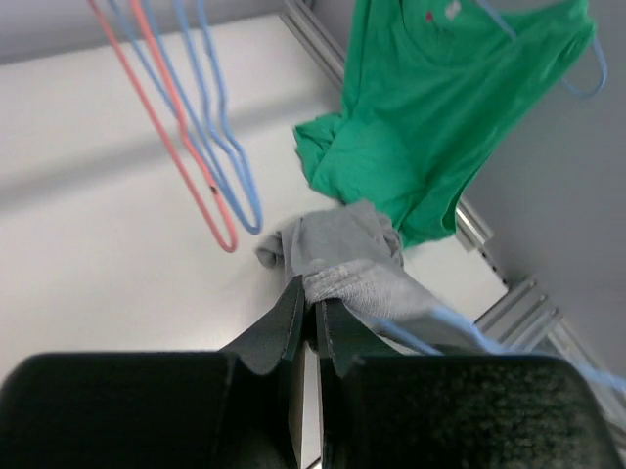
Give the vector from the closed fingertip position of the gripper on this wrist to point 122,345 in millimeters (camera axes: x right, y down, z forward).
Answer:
(-233, 111, 314)

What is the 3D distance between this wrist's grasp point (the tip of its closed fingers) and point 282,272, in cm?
41.7

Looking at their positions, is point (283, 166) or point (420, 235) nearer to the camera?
point (420, 235)

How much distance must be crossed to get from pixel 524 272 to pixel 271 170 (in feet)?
1.615

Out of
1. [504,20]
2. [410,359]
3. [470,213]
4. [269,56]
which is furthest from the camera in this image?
[269,56]

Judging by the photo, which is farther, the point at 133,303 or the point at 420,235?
the point at 420,235

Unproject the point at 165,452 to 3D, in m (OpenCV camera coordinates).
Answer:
(-0.011, 0.016, 0.029)

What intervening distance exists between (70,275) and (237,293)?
20.9cm

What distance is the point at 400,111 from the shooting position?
1.971 feet

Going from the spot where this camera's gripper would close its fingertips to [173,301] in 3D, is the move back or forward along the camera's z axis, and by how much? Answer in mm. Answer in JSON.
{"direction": "forward", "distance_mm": 352}

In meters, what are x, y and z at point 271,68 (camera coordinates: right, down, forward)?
(-0.083, -0.324, 0.720)

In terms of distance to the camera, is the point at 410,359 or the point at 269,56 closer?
the point at 410,359

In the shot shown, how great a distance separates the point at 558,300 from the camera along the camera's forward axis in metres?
0.672

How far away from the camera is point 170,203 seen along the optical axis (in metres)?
0.555

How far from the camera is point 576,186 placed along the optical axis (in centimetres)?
55.8

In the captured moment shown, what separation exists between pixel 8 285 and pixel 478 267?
0.693 m

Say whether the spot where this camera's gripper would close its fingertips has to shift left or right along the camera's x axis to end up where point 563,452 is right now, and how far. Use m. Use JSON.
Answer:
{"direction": "right", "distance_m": 0.021}

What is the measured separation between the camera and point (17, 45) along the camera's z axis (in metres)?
0.573

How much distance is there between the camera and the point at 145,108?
60.2cm

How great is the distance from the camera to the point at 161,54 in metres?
0.659

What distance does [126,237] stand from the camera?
517 mm

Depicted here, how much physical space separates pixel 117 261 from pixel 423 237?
17.01 inches

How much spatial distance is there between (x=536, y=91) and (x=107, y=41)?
0.655 meters

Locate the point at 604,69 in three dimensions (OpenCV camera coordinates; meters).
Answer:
(0.352, -0.208, 0.462)

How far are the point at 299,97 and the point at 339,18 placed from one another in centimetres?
22.3

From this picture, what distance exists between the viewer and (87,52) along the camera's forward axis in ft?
2.027

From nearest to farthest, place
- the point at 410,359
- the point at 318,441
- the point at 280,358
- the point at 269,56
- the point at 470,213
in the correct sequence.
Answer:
1. the point at 410,359
2. the point at 280,358
3. the point at 318,441
4. the point at 470,213
5. the point at 269,56
